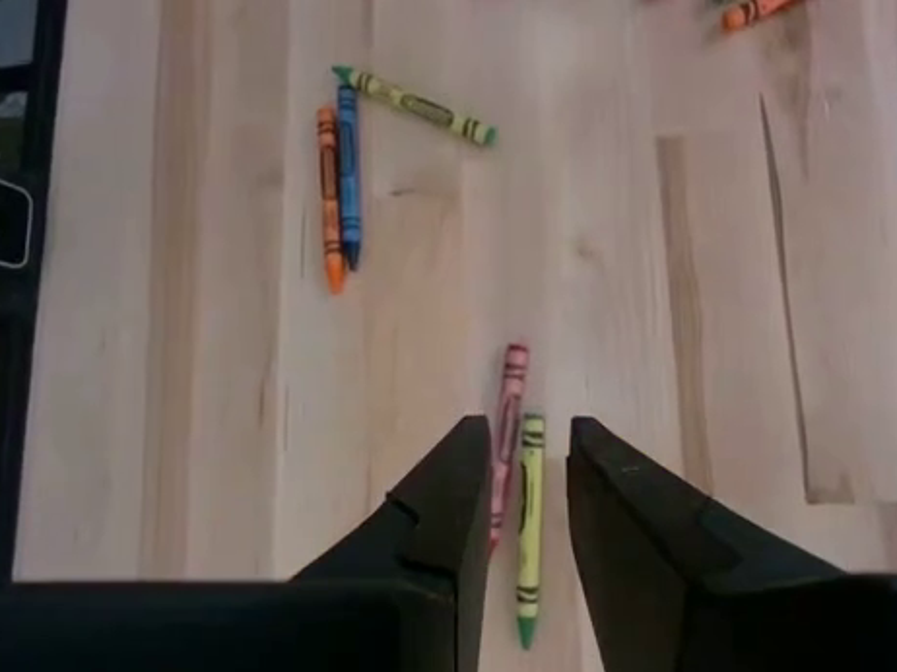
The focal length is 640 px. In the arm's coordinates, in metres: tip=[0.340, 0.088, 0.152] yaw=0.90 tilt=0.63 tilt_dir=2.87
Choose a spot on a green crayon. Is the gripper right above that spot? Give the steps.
Green crayon: at (527, 525)
Spot straight below the gripper: (610, 473)
Offset right in the image: about -0.032 m
Offset up in the image: about -0.020 m
Image right, in the arm's axes = (cos(yaw), sin(yaw)) = (cos(0.90), sin(0.90)) = (0.622, 0.783)
Image up, in the arm's axes = (-sin(yaw), cos(yaw)) = (-0.783, 0.622)
Move = offset right * image right + offset up * image up = -0.032 * (0.622, 0.783) + (-0.020) * (-0.783, 0.622) = (-0.004, -0.037) m
Target = tip + move = (0.340, 0.088) + (-0.004, -0.037) = (0.336, 0.051) m
Length of the move = sqrt((-0.004)^2 + (-0.037)^2) = 0.037 m
Lined up (within 0.02 m)? 0.037 >= 0.02, so no
